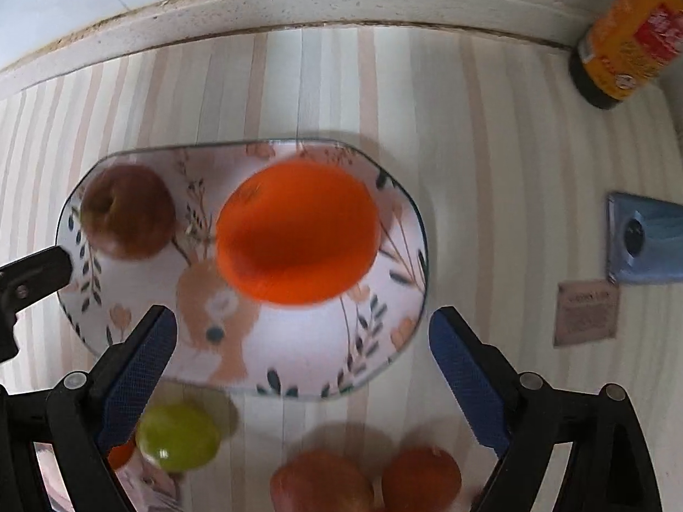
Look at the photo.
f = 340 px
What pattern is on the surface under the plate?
Pale vertical stripes

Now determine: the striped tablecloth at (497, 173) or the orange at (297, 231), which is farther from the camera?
The striped tablecloth, by depth.

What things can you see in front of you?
I can see a plate, several pieces of fruit, a bottle with a dark cap, and a blue-grey object on a striped surface.

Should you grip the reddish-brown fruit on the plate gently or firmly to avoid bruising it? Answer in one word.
Gently

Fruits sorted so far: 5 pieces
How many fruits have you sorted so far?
I have sorted 5 pieces of fruit so far.

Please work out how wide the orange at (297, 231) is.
My estimate is 7.9 centimetres.

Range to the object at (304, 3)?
Roughly 22.3 centimetres from the viewpoint.

